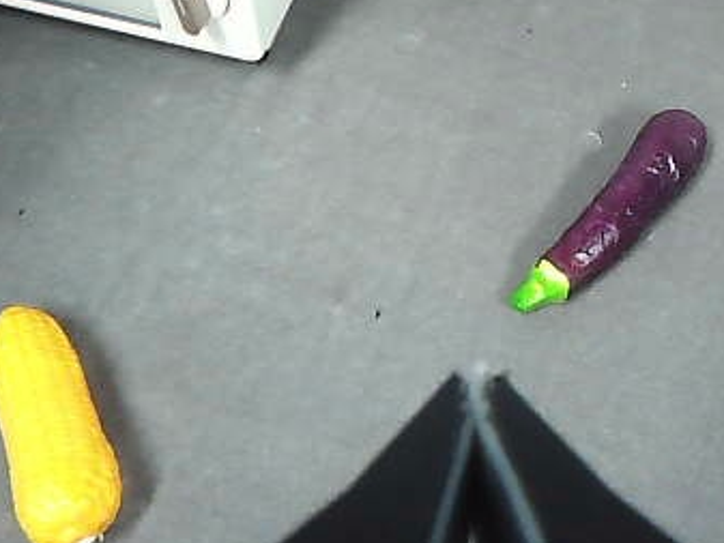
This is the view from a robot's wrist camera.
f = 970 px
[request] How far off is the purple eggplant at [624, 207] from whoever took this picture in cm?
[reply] 53.2 centimetres
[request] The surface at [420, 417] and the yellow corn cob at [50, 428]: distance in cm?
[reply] 40.2 centimetres
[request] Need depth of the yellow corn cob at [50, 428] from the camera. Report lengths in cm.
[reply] 48.1 centimetres
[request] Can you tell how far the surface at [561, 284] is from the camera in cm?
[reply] 52.5 centimetres
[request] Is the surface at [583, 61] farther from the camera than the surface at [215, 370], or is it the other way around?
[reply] The surface at [583, 61]
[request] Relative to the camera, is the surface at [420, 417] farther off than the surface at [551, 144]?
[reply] Nope
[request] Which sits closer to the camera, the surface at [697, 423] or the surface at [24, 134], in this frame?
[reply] The surface at [697, 423]
